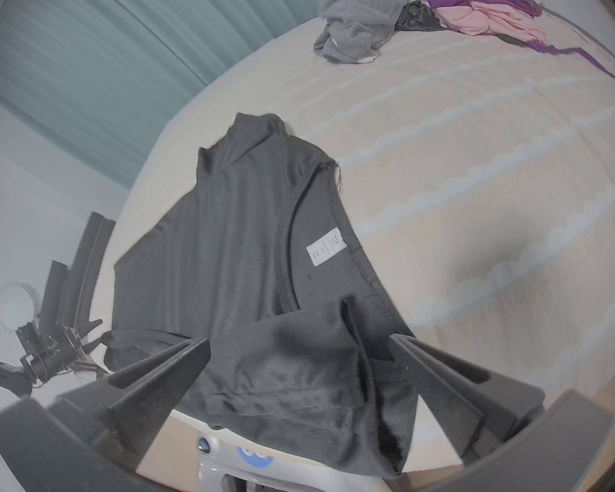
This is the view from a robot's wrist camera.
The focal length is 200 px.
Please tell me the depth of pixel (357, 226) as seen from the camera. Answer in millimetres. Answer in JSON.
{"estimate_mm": 159}

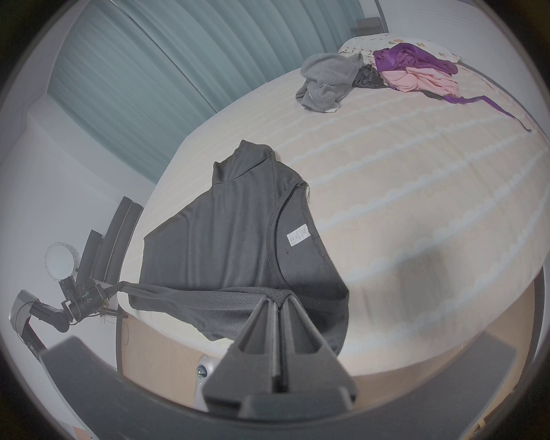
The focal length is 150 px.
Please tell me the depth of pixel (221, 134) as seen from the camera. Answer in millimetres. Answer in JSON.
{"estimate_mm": 603}

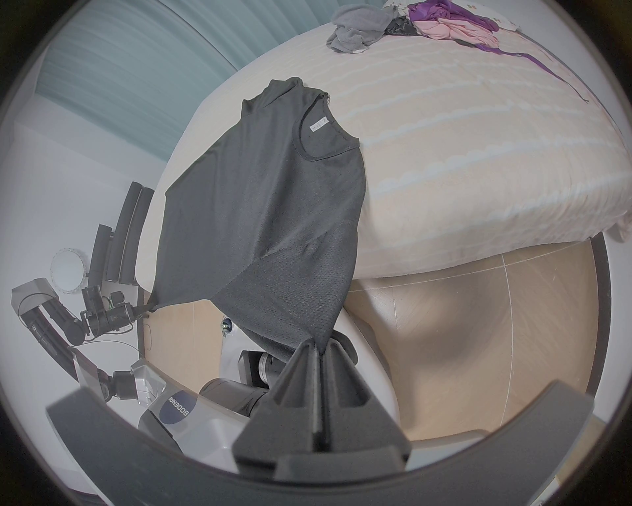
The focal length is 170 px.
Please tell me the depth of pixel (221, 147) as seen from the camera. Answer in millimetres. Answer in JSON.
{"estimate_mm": 369}

